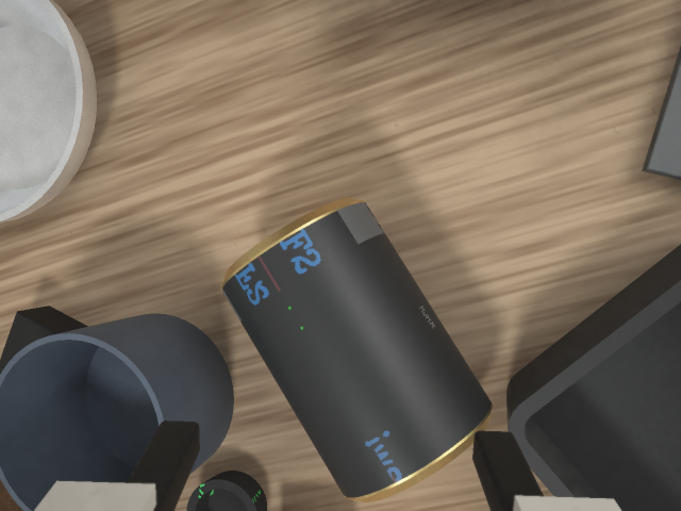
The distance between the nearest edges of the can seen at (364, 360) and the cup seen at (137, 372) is 3.8 cm.
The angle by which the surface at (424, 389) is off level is 38°.
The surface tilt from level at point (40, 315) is 90°.
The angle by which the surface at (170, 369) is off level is 90°.
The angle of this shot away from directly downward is 14°.
